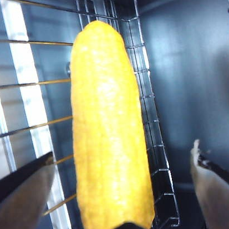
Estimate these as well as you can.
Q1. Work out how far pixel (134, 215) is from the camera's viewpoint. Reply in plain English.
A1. Relative to the camera, pixel (134, 215) sits at a depth of 4.3 inches.

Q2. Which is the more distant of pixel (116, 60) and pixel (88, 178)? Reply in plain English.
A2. Of pixel (116, 60) and pixel (88, 178), the more distant from the viewpoint is pixel (116, 60).

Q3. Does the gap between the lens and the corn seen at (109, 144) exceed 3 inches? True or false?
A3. True

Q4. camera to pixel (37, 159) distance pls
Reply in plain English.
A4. Relative to the camera, pixel (37, 159) sits at a depth of 4.0 inches.

